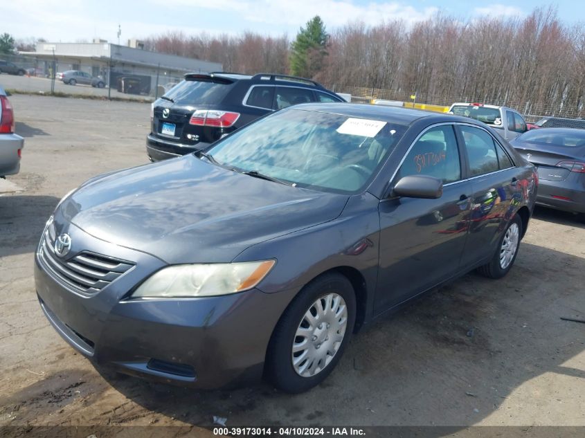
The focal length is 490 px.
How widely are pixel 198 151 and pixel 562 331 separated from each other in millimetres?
3486

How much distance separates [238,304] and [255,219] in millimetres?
552

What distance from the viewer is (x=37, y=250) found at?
3.06 meters

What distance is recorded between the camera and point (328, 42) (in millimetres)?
68688

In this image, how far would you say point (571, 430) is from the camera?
9.54 feet

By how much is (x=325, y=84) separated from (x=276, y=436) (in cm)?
6306

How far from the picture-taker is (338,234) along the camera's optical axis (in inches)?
113

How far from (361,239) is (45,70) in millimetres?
61559

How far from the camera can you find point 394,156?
137 inches

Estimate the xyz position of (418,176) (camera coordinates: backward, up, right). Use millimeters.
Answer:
(-3285, 280, 837)

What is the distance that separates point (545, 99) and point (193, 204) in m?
44.9

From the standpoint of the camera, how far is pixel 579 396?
10.7 ft

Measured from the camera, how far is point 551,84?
40594 mm

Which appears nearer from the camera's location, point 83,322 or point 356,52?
point 83,322

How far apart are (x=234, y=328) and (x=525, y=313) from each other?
323cm

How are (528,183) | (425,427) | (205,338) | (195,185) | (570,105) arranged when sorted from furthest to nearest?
(570,105) > (528,183) > (195,185) > (425,427) > (205,338)

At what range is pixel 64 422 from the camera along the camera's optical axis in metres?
2.53

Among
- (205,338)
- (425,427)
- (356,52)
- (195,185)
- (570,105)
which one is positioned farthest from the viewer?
(356,52)

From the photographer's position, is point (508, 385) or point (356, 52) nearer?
point (508, 385)

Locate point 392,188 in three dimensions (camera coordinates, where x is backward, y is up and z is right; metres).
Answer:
(-3.34, 0.21, 0.67)

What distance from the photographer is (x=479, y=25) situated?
4650 centimetres

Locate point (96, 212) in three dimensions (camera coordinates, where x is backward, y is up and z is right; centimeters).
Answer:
(-284, 4, -113)
